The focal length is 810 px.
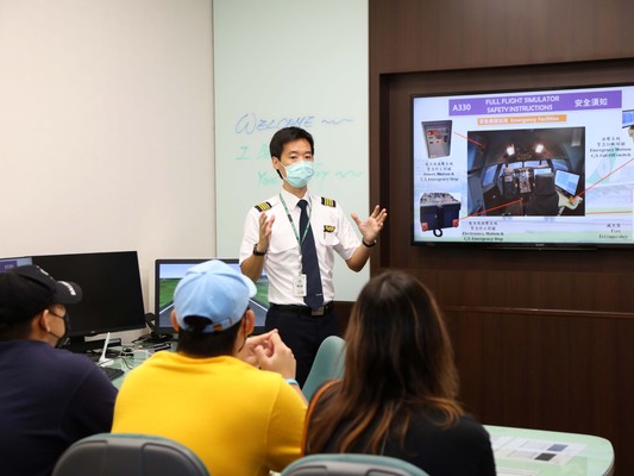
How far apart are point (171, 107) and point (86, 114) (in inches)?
28.7

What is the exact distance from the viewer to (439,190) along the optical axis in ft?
15.0

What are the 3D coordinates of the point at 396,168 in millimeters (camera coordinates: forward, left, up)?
(4766, -467, 408)

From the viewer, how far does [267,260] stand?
399 centimetres

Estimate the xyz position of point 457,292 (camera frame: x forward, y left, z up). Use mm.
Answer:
(4603, -793, -306)

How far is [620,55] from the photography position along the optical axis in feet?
13.7

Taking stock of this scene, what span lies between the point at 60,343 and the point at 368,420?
97.8 inches

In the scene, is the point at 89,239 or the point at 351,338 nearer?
the point at 351,338

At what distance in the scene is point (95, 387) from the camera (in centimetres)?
214

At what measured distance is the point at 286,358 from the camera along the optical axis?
2.40m

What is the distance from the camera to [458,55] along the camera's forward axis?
449 centimetres

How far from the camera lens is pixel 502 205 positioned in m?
4.46

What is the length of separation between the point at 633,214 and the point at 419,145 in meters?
1.20

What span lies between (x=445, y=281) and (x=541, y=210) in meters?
0.67

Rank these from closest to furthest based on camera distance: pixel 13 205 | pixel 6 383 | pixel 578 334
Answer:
pixel 6 383 → pixel 13 205 → pixel 578 334

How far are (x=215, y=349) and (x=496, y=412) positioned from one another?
2.88m

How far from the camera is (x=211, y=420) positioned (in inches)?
71.9

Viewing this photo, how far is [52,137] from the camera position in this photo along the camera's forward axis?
12.7ft

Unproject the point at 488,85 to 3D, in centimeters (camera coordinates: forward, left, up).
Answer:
(452, -95, 85)

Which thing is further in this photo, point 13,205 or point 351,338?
point 13,205

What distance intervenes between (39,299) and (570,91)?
3122mm

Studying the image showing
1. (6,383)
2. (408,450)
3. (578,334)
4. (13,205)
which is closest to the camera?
(408,450)
